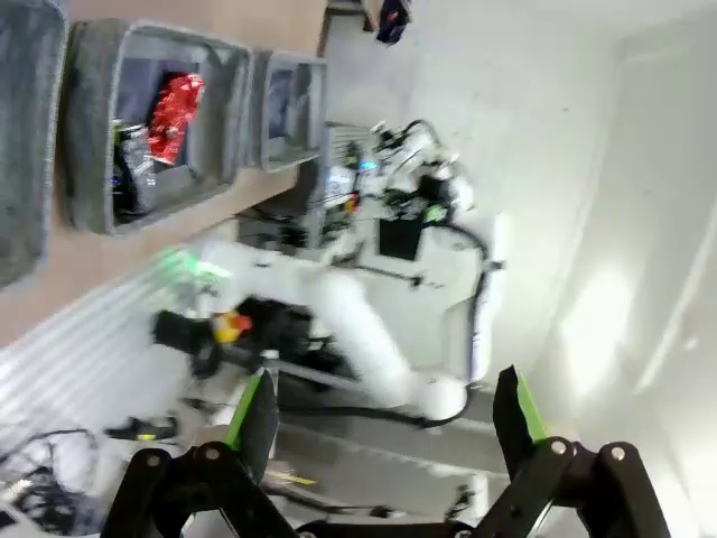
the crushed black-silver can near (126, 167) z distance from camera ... 38.3 cm
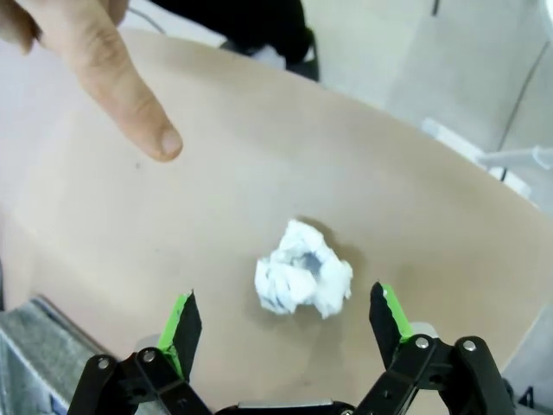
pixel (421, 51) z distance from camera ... 90.2 cm
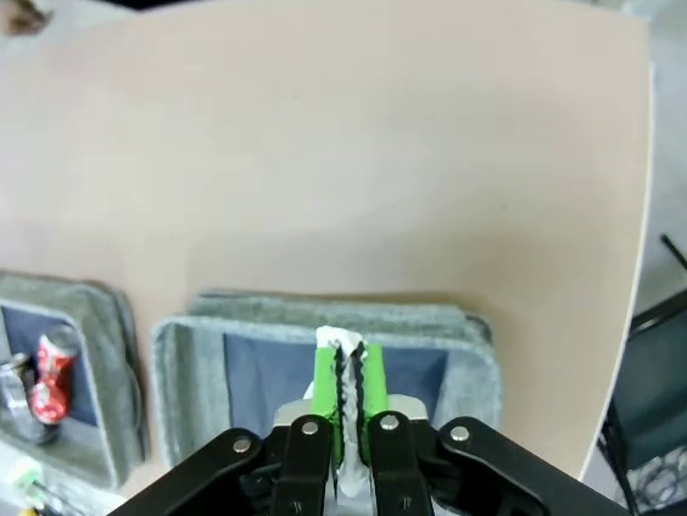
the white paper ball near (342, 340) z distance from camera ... 14.4 cm
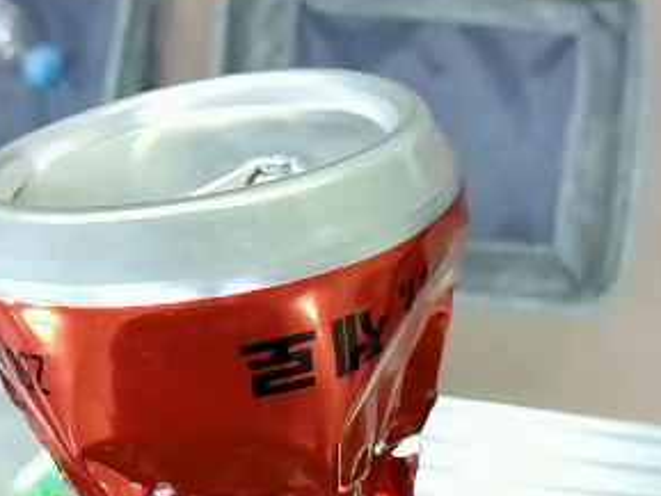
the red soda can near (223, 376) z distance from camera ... 8.6 cm
